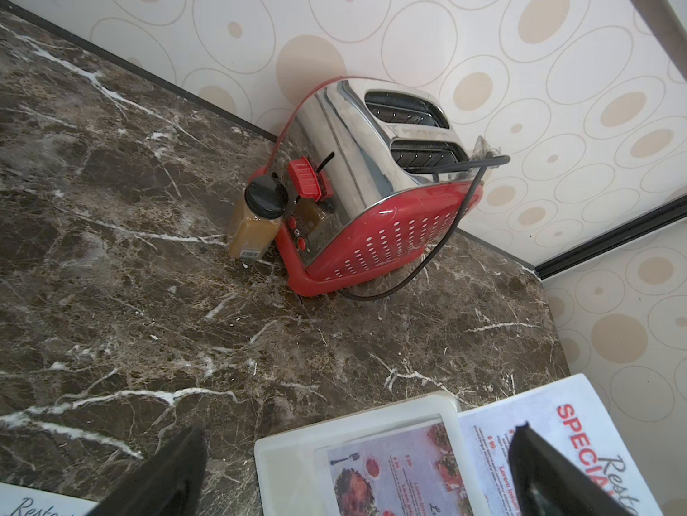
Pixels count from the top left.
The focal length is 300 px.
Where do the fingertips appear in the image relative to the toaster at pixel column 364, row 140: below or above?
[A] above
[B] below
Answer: B
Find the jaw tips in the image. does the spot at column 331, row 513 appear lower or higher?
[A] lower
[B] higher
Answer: A
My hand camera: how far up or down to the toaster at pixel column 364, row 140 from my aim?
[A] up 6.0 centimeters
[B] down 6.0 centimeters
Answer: A
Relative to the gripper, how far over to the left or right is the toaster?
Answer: Right 0.9 centimeters
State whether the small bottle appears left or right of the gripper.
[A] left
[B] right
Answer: A
